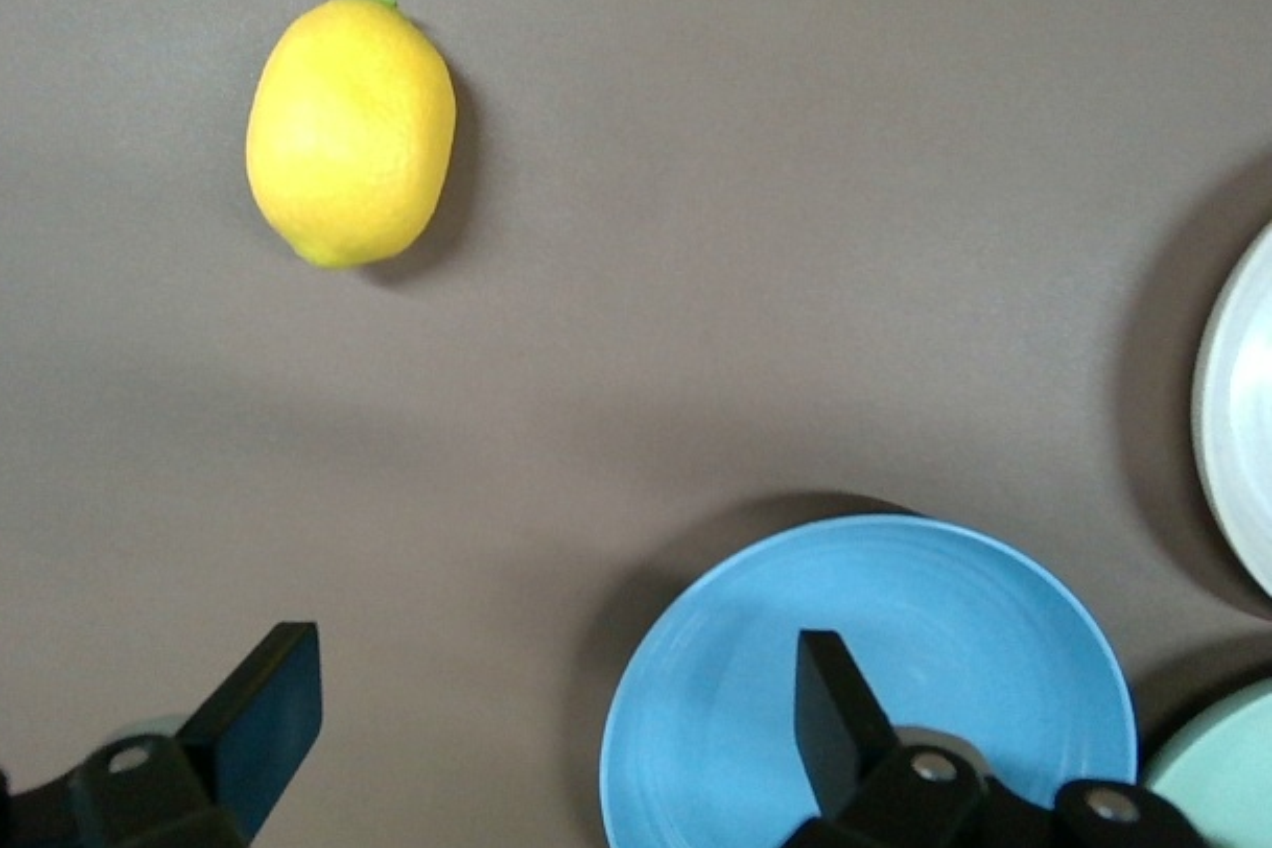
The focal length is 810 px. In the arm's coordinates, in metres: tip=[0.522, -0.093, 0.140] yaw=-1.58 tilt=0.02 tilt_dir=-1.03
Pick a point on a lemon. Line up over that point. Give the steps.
Lemon: at (349, 128)
Going straight down, the gripper lands at: (578, 494)
Gap right in the image ≈ -0.063 m
Gap up in the image ≈ 0.126 m
Image right, in the arm's axes = (cos(yaw), sin(yaw)) = (cos(-1.58), sin(-1.58)) = (-0.009, -1.000)
Image up, in the arm's axes = (-sin(yaw), cos(yaw)) = (1.000, -0.009)
Move = gap right × image right + gap up × image up = -0.063 × (-0.009, -1.000) + 0.126 × (1.000, -0.009) = (0.127, 0.062) m
Goal = tip + move = (0.522, -0.093) + (0.127, 0.062) = (0.649, -0.031) m
Length of the move = √(0.127² + 0.062²) = 0.141 m
Lined up to begin with (within 0.02 m)? 0.141 ≥ 0.02, so no
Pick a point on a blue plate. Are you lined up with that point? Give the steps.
Blue plate: at (972, 644)
Going straight down, the gripper lands at: (578, 494)
Gap right in the image ≈ 0.150 m
Gap up in the image ≈ -0.061 m
Image right, in the arm's axes = (cos(yaw), sin(yaw)) = (cos(-1.58), sin(-1.58)) = (-0.009, -1.000)
Image up, in the arm's axes = (-sin(yaw), cos(yaw)) = (1.000, -0.009)
Move = gap right × image right + gap up × image up = 0.150 × (-0.009, -1.000) + (-0.061) × (1.000, -0.009) = (-0.062, -0.149) m
Goal = tip + move = (0.522, -0.093) + (-0.062, -0.149) = (0.460, -0.242) m
Length of the move = √((-0.062)² + (-0.149)²) = 0.161 m
Lined up (within 0.02 m)? 0.161 ≥ 0.02, so no
